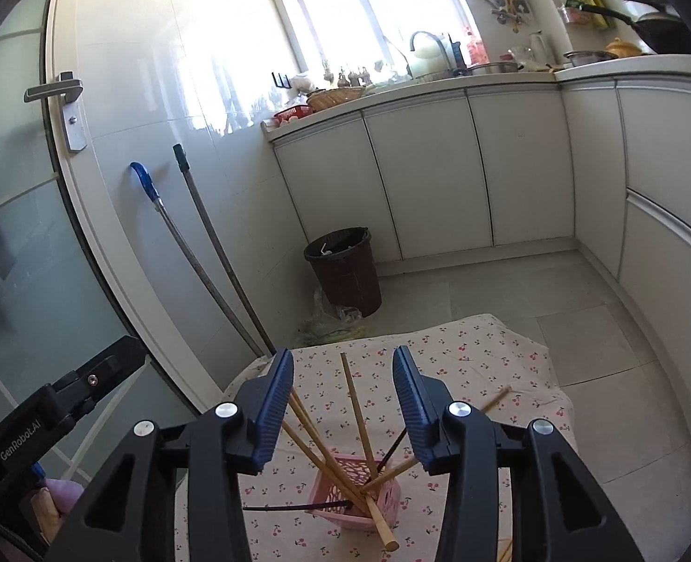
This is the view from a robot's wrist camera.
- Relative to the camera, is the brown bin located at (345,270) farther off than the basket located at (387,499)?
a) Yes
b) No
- a
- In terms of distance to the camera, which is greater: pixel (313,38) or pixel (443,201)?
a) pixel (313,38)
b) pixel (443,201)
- a
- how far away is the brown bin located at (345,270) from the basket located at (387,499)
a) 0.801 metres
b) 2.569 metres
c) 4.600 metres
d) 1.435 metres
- a
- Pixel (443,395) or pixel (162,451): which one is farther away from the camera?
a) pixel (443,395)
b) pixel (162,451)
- a
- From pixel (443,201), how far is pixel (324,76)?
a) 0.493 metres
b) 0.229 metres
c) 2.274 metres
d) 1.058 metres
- d
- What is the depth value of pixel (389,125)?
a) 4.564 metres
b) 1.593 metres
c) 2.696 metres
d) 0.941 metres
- d
